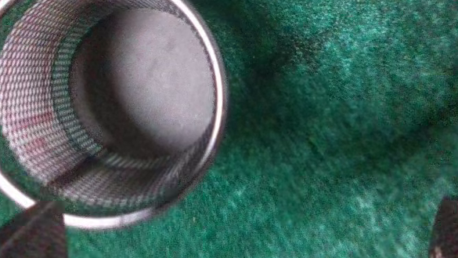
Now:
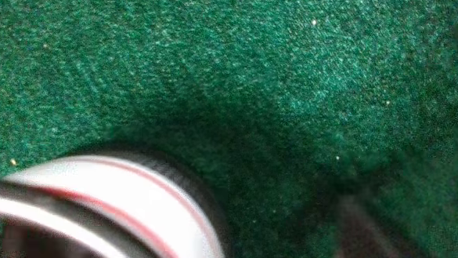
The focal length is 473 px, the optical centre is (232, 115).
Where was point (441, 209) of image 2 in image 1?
[362, 59]
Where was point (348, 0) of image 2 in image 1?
out of view
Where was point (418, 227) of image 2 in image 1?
[347, 70]
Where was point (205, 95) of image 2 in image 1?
out of view
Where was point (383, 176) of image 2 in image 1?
[326, 36]
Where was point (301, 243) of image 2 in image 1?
[270, 79]
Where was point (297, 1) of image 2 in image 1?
out of view
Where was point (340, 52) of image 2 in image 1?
out of view
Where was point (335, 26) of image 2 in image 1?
out of view
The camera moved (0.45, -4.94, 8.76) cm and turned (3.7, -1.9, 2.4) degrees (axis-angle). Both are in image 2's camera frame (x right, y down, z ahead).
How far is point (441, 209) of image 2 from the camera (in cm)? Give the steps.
Match in image 1: (362, 59)
Lens distortion: small
Without the rotation = (362, 59) rotated by (-3.7, 1.9, -2.4) degrees = (376, 84)
Shift in y = 84 - 209 = -125 px
Pixels from centre = 84 - 115 = -31 px
Depth = (focal length × move down - pixels from centre × move ahead) / shift = (473 × (-4.94) - (-31) × 8.76) / (-125) = (-2336.62 - (-271.56)) / (-125) = -2065.06 / (-125) = 16.5 cm
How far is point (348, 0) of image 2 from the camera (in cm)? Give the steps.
Match in image 1: out of view, so can't triangulate
Depth by eye ≈ 16.6 cm
